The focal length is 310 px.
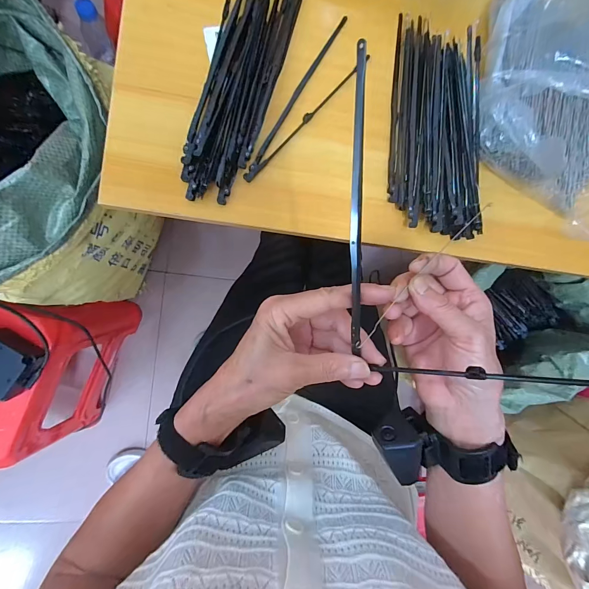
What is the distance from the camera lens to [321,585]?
0.20 metres

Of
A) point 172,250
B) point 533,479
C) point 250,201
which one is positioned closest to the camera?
point 250,201

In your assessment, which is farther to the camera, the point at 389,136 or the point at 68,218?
the point at 68,218

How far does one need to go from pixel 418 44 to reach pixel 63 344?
631 mm

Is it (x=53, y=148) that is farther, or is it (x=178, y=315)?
(x=178, y=315)

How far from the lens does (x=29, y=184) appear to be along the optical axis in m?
0.33

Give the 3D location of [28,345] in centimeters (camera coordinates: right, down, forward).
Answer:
(-38.0, 7.3, 44.8)

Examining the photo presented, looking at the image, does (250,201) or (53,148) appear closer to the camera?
(250,201)

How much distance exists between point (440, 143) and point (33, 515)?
1218 mm

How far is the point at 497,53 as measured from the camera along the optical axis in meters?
0.30

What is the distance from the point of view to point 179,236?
0.79 meters

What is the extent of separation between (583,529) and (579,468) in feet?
0.33

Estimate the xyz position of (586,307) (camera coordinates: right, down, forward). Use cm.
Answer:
(53.6, 2.5, 57.7)

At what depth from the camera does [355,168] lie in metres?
0.16

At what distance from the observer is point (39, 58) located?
1.282 feet

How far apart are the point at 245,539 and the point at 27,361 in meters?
0.41

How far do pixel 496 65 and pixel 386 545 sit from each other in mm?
429

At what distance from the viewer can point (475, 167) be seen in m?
0.31

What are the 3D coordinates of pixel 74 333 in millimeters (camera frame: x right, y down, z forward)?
(-375, 66, 535)

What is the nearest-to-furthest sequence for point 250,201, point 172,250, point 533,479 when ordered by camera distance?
1. point 250,201
2. point 533,479
3. point 172,250

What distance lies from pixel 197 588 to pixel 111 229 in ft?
1.60

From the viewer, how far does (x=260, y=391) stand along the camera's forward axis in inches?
8.16

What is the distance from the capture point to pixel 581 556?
41.9 cm
